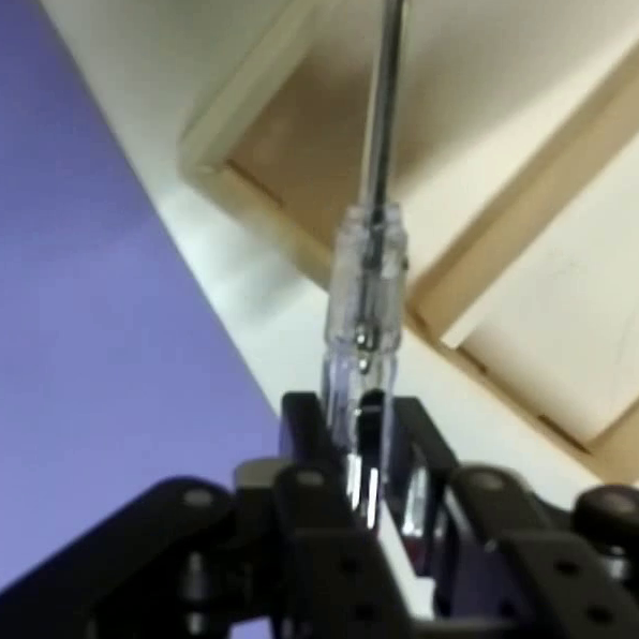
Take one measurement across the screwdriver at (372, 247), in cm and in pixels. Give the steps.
True size ≈ 1.5 cm
Edges: (335, 244), (405, 250)
Apparent size = √((405 − 335)² + (250 − 244)²) = 70 px
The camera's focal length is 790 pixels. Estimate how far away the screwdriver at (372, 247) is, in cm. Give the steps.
Distance = focal length × true size / apparent size = 790 × 1.5 / 70 = 16.9 cm
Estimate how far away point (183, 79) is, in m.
0.20
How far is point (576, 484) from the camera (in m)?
0.28
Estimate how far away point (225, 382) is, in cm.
24.5
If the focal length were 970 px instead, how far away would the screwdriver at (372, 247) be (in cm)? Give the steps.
Distance = focal length × true size / apparent size = 970 × 1.5 / 70 = 20.8 cm
